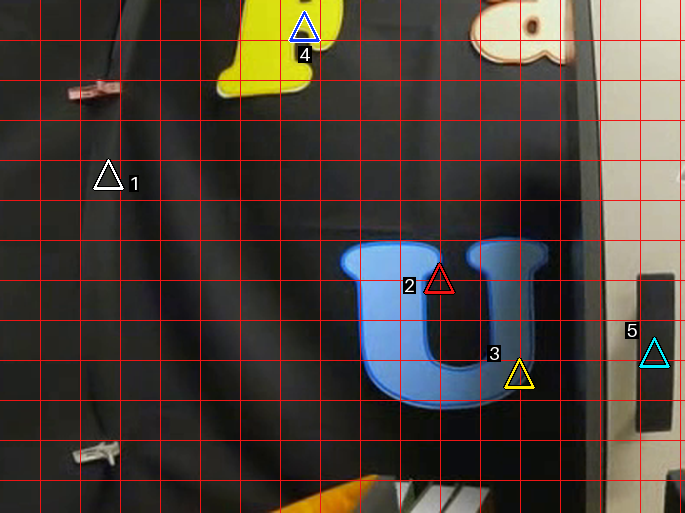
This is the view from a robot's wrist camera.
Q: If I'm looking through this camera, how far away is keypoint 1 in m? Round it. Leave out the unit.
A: 0.94
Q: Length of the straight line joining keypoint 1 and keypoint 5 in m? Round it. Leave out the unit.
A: 0.91
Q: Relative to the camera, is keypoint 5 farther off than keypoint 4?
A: No.
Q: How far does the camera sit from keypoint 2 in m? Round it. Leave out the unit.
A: 0.88
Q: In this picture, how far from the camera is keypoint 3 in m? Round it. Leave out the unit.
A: 0.85
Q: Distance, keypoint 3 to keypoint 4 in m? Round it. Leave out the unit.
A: 0.78
